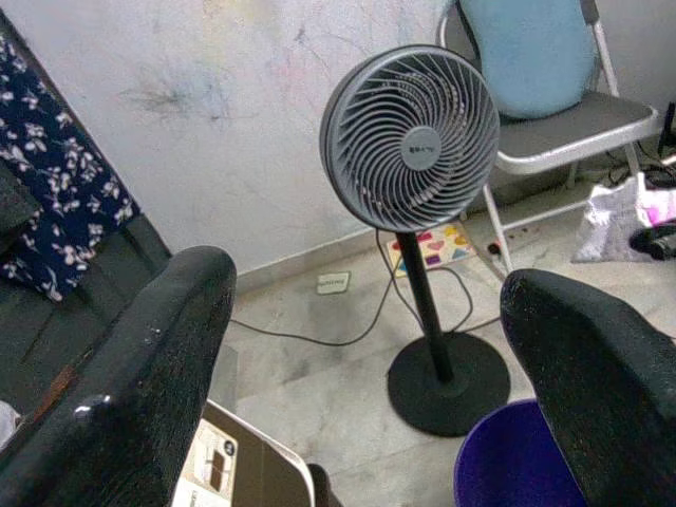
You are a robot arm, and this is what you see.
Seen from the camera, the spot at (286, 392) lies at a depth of 1.15 m.
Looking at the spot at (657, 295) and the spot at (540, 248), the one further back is the spot at (540, 248).
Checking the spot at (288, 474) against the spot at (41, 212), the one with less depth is the spot at (288, 474).
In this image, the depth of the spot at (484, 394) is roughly 0.98 m.
